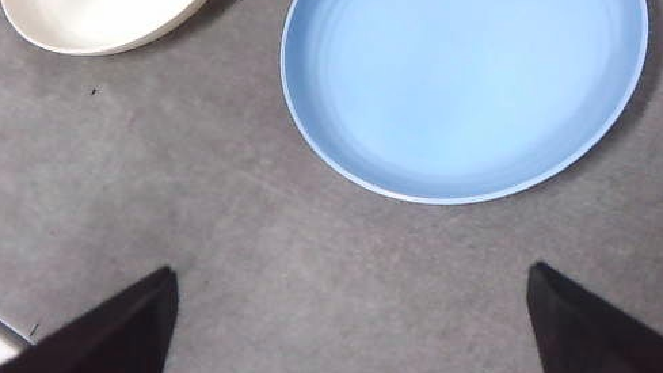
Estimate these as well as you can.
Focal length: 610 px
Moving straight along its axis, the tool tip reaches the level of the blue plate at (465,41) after 0.249 meters.
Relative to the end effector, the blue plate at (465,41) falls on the right.
